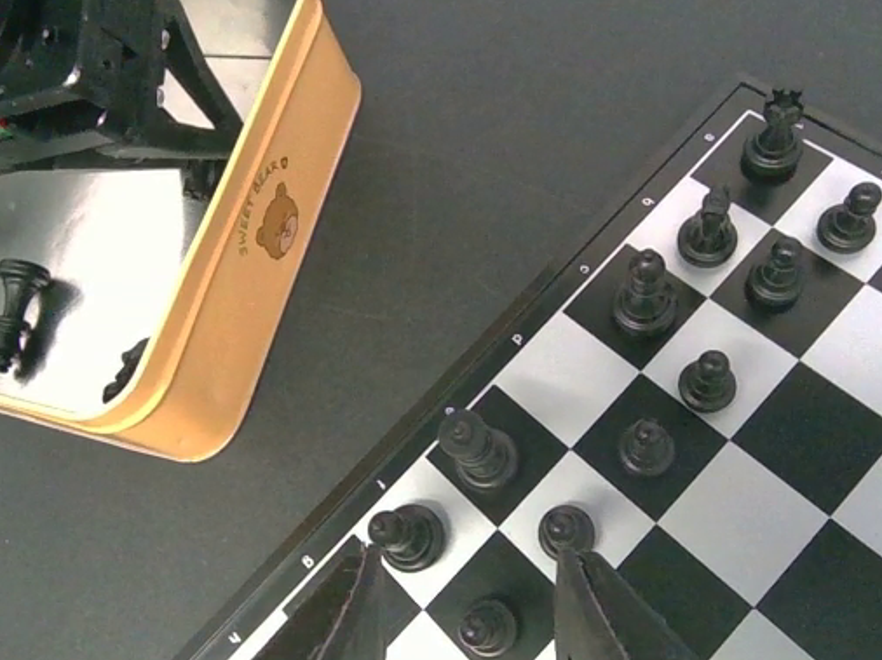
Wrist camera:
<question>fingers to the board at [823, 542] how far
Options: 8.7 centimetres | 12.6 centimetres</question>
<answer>12.6 centimetres</answer>
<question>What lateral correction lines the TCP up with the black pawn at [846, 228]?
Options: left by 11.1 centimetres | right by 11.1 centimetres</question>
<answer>right by 11.1 centimetres</answer>
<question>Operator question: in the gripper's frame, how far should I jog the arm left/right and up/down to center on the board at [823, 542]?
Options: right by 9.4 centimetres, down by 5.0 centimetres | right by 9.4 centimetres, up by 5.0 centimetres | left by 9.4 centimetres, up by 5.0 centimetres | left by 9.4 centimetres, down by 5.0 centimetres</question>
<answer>right by 9.4 centimetres, down by 5.0 centimetres</answer>
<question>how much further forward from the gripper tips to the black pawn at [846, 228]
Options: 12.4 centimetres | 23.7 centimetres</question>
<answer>12.4 centimetres</answer>
